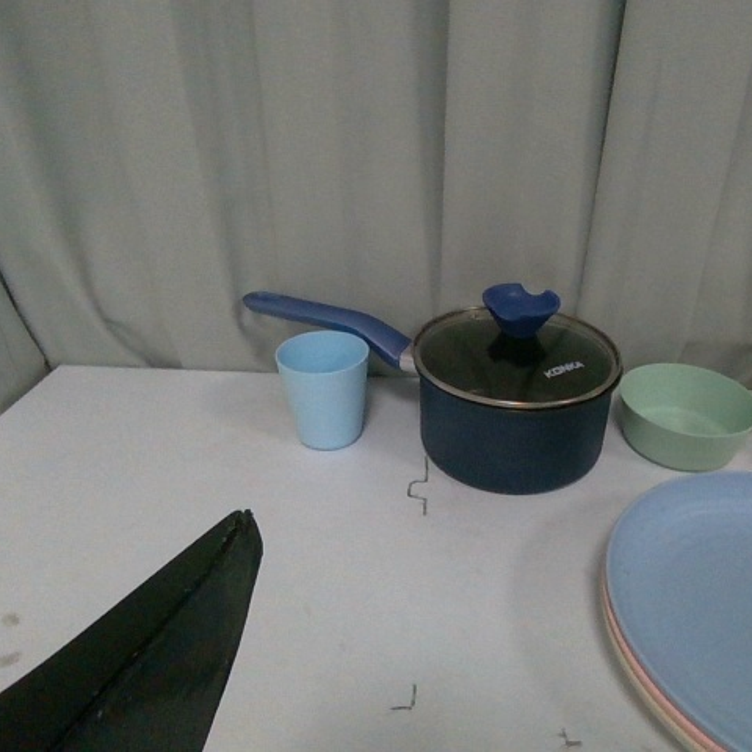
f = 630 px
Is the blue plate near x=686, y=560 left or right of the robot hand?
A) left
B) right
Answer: B)
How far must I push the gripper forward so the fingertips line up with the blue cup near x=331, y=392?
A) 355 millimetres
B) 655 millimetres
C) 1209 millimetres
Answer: A)
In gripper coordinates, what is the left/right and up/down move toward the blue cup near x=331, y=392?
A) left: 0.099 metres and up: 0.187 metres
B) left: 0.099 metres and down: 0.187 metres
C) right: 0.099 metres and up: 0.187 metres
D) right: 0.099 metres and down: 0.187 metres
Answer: B)
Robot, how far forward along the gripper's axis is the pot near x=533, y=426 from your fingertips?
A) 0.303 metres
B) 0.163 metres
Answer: A)
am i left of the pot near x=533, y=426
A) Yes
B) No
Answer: A)
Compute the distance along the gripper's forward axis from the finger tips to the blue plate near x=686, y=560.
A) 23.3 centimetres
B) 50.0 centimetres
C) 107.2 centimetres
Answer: A)
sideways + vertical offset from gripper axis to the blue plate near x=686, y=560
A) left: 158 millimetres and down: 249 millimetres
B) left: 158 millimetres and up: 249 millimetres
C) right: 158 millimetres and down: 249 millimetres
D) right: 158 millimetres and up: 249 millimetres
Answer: C)
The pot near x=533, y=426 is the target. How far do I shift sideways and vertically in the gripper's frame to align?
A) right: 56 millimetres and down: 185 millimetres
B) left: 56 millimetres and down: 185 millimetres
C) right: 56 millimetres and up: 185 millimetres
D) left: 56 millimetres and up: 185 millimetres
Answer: A)
